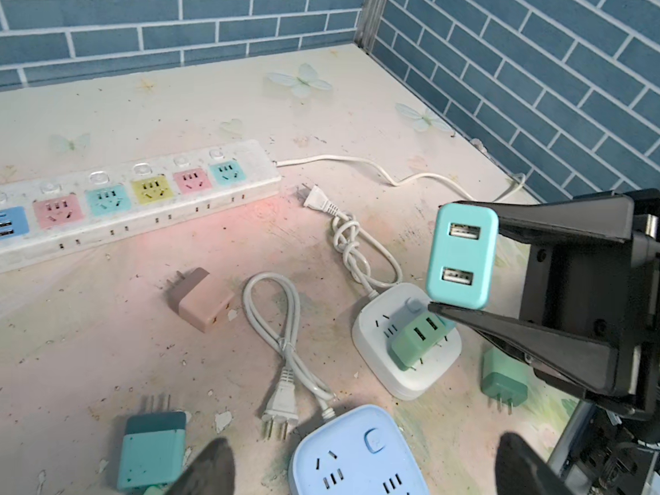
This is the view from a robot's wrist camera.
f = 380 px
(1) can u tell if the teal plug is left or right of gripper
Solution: Right
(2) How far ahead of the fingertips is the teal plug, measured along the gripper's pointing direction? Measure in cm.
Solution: 8.0 centimetres
